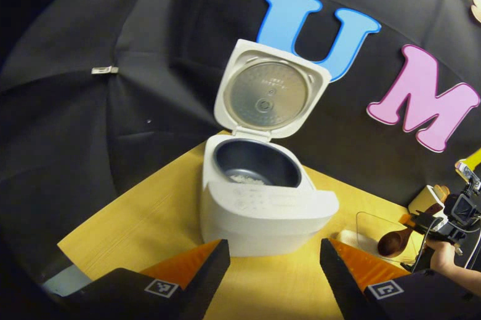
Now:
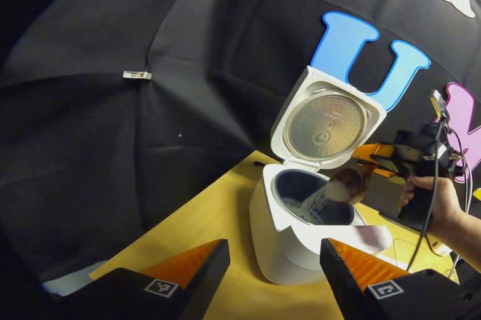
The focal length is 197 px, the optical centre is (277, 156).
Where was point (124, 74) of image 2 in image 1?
[93, 70]
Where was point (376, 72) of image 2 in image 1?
[322, 40]
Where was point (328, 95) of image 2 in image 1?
[262, 63]
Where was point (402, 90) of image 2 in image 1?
[352, 56]
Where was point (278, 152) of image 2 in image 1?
[224, 123]
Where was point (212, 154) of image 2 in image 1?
[181, 137]
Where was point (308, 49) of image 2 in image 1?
[254, 27]
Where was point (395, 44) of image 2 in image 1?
[340, 12]
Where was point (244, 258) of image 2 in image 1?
[192, 226]
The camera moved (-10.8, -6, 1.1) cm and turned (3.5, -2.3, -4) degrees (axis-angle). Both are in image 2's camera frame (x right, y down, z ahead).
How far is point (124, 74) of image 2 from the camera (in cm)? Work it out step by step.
Same point in image 1: (93, 70)
Lens distortion: too large to triangulate
Depth by eye: about 39.2 cm
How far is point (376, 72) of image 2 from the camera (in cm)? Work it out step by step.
Same point in image 1: (322, 40)
Lens distortion: too large to triangulate
Depth by eye: about 45.5 cm
